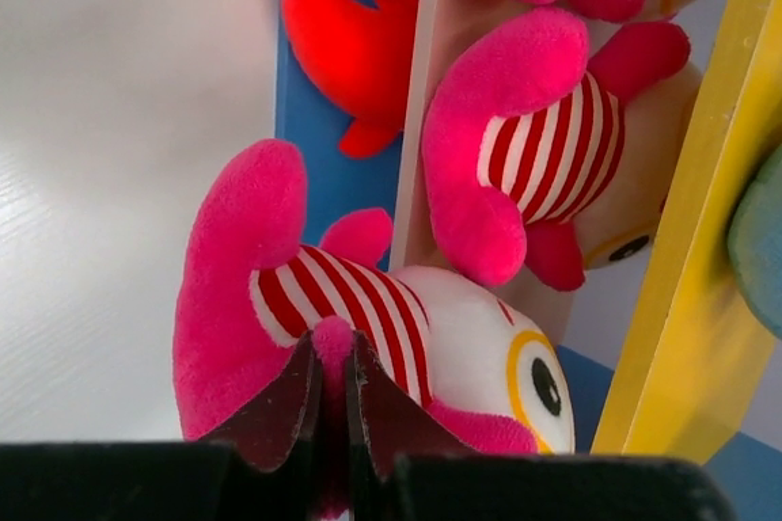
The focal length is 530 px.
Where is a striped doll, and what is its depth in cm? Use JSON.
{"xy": [523, 126], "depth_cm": 23.0}
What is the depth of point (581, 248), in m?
0.292
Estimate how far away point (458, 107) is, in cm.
23.6
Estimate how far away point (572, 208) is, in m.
0.263
